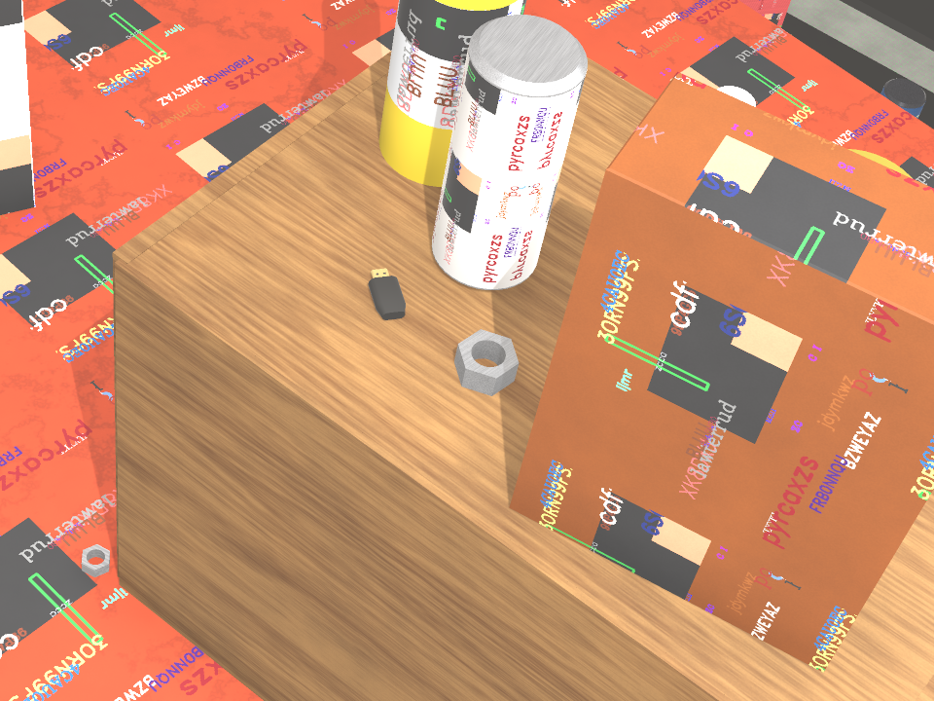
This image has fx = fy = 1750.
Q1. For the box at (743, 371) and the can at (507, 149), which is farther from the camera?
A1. the can

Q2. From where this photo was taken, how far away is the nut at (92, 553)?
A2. about 1052 millimeters

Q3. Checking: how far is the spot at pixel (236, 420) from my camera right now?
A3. about 842 millimeters

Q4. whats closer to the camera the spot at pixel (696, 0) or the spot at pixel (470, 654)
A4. the spot at pixel (470, 654)

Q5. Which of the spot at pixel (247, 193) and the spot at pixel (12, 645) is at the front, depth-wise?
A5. the spot at pixel (247, 193)

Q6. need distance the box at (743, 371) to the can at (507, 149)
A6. about 183 millimeters

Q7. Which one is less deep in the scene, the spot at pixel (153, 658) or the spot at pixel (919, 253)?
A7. the spot at pixel (919, 253)

